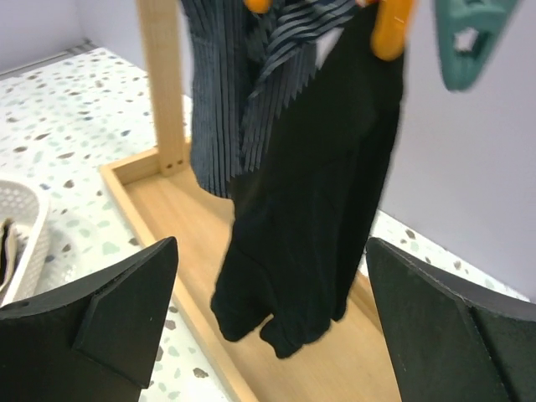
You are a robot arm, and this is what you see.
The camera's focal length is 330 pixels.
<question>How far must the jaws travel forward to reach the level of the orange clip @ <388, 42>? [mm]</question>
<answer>Still 54 millimeters.</answer>
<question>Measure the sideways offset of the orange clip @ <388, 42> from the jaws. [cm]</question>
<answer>4.7 centimeters right, more or less.</answer>
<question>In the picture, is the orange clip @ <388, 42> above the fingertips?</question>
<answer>Yes.</answer>
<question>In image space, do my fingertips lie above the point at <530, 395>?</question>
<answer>Yes.</answer>
